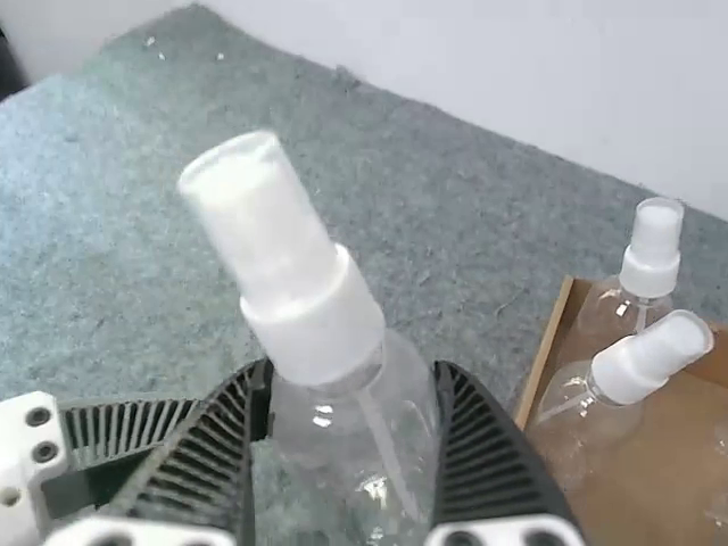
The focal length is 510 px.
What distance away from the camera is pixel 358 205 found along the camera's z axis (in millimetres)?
456

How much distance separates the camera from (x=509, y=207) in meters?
0.449

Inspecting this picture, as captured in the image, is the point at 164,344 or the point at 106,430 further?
the point at 164,344

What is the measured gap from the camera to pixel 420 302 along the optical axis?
0.393 metres

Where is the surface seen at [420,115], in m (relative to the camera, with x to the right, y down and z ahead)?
(0.047, -0.165, 0.533)

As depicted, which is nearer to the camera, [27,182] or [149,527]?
[149,527]

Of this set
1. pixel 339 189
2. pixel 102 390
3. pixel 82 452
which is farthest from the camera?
pixel 339 189

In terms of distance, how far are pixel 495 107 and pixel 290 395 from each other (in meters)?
0.439

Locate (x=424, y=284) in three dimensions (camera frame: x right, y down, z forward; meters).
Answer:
(0.039, 0.009, 0.402)

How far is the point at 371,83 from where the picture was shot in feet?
1.850

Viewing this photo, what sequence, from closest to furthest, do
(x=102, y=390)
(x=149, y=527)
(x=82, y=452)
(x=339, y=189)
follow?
(x=149, y=527) → (x=82, y=452) → (x=102, y=390) → (x=339, y=189)

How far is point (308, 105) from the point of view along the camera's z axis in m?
0.551

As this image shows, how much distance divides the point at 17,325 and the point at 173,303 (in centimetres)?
11.9

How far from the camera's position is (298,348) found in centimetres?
10.4

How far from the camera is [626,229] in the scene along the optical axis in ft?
1.413

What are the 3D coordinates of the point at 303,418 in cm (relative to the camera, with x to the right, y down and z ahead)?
(-1.6, 3.3, 11.7)

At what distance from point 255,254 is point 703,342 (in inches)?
7.47

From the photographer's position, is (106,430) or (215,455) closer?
(215,455)

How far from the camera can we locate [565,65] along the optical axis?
0.425 m

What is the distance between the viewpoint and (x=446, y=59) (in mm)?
488

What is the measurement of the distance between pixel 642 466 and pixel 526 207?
22.3cm

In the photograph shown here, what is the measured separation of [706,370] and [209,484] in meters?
0.357

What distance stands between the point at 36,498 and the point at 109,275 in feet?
1.055
